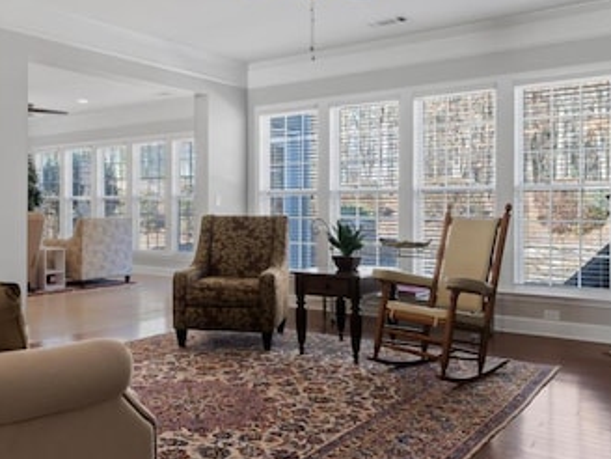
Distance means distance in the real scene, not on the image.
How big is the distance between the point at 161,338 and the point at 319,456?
260 centimetres

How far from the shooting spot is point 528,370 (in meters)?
4.22

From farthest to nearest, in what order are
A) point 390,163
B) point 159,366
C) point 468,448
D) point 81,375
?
1. point 390,163
2. point 159,366
3. point 468,448
4. point 81,375

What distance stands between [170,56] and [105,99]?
363 centimetres

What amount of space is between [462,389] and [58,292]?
555 cm

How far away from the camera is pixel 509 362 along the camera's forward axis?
4414mm

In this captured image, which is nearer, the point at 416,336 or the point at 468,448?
the point at 468,448

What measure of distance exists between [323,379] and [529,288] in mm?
2434

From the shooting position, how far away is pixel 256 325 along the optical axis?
184 inches

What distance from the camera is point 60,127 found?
1086cm

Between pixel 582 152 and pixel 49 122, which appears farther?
pixel 49 122

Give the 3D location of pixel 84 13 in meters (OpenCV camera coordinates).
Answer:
(-1.86, -1.81, 5.15)

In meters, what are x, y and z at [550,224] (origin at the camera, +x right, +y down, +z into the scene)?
(2.07, -0.05, 5.45)

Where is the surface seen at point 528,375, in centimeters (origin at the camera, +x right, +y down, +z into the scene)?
(140, 92, 409)

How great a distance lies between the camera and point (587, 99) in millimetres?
5219

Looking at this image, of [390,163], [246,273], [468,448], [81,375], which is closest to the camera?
[81,375]

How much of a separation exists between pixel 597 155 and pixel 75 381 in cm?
474

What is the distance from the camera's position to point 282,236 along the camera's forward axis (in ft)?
16.9

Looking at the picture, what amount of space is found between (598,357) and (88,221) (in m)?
6.20

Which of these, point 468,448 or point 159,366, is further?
point 159,366

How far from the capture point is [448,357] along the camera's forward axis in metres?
3.92

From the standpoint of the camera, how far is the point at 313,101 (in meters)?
6.64

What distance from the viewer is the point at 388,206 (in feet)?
20.6
